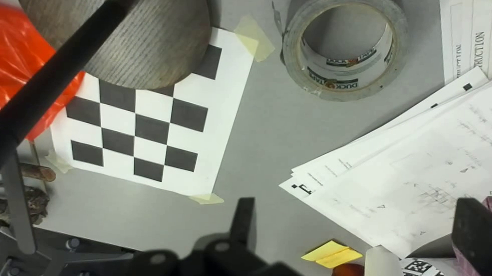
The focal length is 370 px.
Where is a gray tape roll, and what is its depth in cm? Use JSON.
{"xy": [341, 80], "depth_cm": 33.3}
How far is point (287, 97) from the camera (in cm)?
39.4
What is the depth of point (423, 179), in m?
0.464
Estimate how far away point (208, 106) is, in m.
0.413
